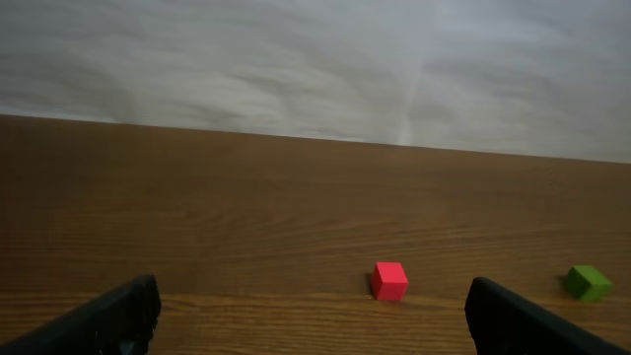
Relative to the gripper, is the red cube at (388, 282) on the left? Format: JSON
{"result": false}
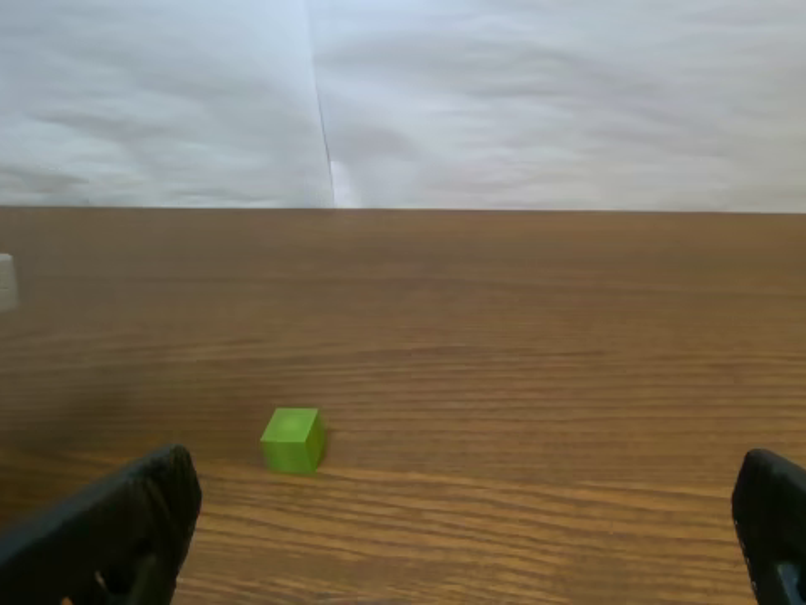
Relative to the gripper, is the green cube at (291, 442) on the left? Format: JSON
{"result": true}
